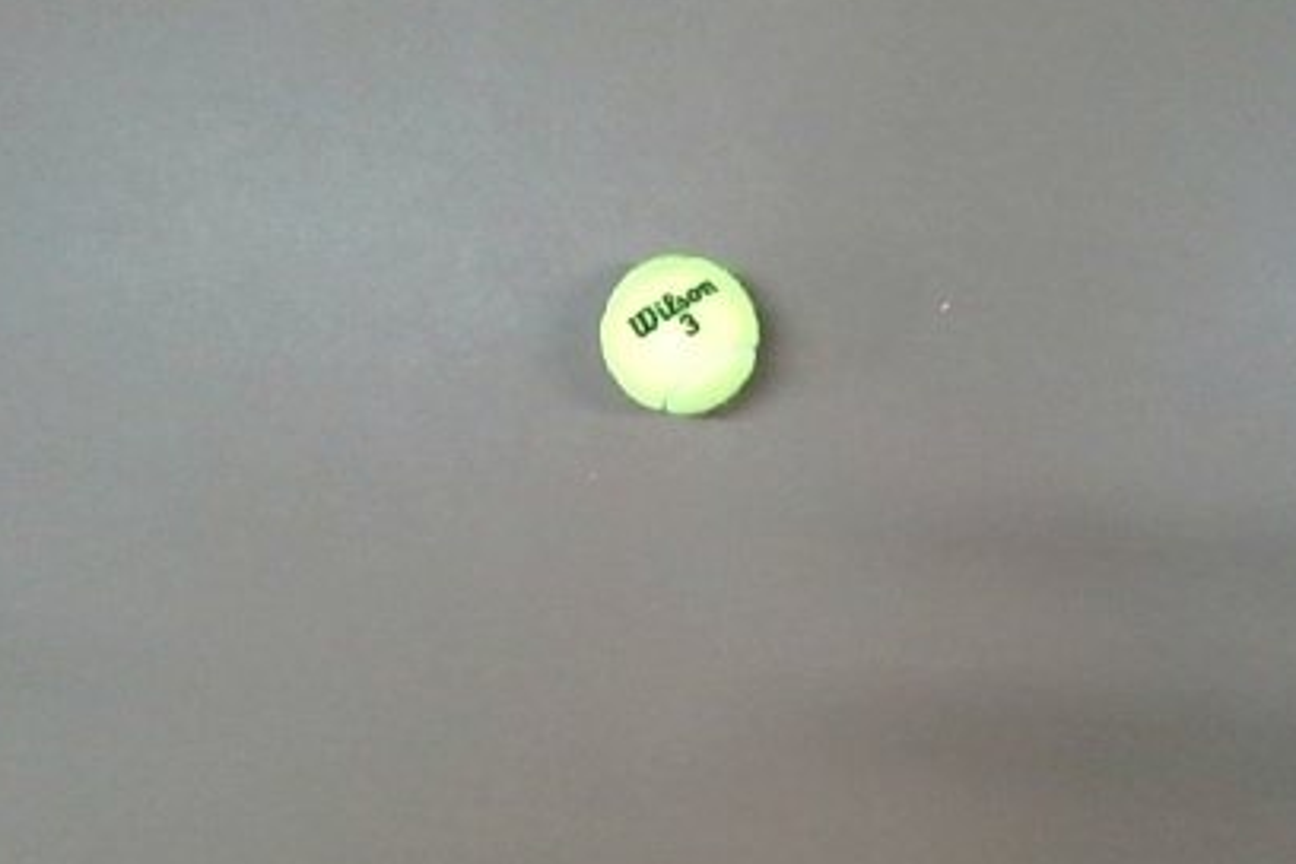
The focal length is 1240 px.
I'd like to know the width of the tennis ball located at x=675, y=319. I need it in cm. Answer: 6.6 cm.
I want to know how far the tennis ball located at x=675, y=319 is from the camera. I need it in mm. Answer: 514 mm.
